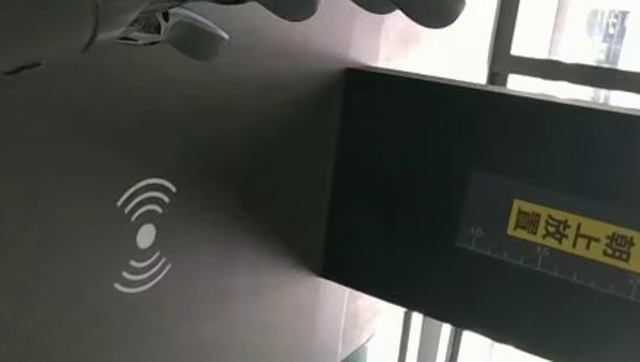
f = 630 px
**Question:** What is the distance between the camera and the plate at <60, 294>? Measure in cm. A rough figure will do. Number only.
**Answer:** 23

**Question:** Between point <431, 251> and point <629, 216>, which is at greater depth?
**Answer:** point <431, 251>

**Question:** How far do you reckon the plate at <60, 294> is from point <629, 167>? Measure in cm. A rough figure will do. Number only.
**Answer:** 25

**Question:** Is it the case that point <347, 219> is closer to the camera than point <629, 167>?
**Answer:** No

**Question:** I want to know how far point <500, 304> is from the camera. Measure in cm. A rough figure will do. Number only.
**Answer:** 34

